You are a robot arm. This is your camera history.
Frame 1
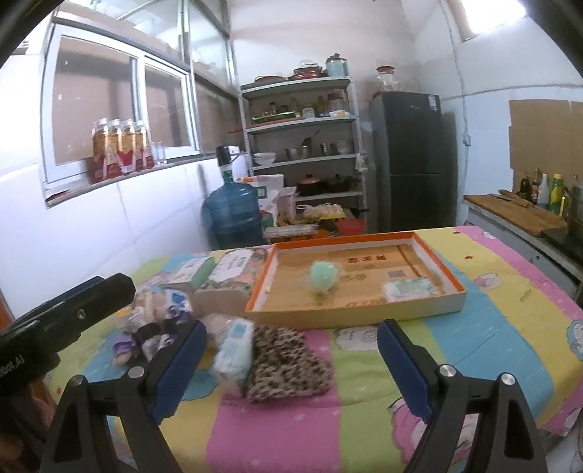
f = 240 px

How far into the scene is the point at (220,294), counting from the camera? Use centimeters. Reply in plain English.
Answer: Approximately 32.0 cm.
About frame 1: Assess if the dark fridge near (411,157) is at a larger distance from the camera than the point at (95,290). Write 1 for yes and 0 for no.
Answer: 1
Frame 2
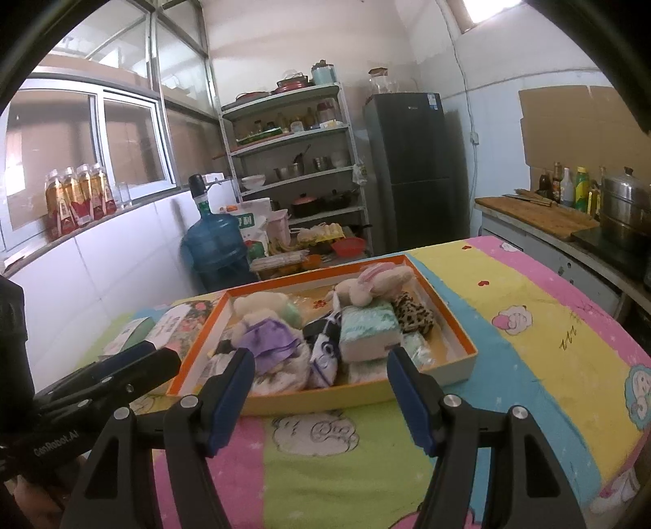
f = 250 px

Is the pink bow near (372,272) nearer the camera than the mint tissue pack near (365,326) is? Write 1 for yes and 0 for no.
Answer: 0
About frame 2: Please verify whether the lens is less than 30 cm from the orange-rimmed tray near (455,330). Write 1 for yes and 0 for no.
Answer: 1
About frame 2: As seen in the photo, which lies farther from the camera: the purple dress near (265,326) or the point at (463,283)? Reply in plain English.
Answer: the point at (463,283)
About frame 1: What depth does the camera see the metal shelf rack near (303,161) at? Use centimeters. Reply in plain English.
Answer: Estimated at 204.0 cm.
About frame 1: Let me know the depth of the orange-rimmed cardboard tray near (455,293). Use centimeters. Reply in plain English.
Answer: It's about 25.1 cm away.
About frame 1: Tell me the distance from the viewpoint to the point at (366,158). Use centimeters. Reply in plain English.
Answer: Around 194.1 cm.
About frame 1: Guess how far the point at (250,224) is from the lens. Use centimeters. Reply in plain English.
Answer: 117.6 cm or so.
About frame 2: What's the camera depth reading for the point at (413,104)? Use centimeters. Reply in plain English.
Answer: It's roughly 139.4 cm from the lens.
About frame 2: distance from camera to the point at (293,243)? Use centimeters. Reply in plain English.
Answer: Close to 150.2 cm.
